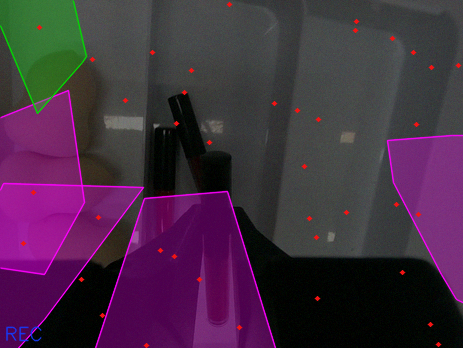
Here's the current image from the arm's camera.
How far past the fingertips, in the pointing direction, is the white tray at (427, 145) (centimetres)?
About 7.8 cm.

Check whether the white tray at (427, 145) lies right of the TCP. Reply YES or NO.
YES

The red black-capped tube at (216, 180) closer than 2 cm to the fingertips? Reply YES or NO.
NO

